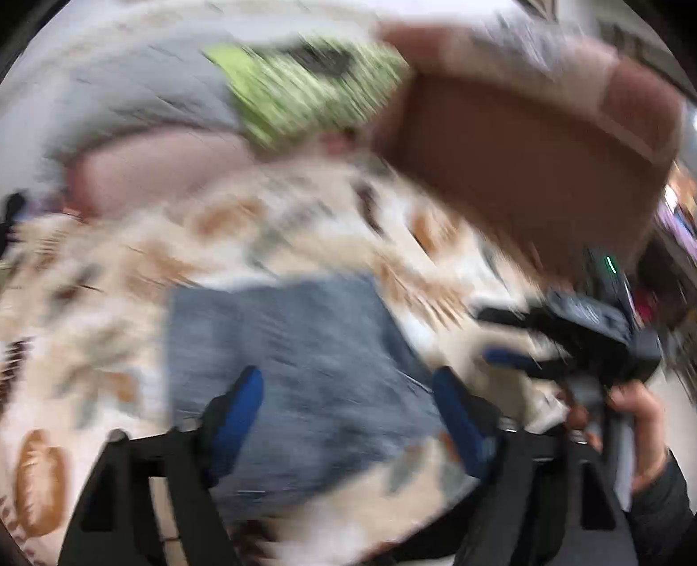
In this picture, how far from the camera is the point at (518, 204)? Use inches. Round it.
Maybe 20 in.
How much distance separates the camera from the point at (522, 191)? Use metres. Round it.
It's about 0.50 m away.
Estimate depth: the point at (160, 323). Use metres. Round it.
Depth: 0.27 m.
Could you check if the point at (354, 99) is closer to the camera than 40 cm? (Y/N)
N.
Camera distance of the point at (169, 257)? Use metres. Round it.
0.37 m or so.
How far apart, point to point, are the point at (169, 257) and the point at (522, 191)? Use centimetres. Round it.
My estimate is 71 cm.
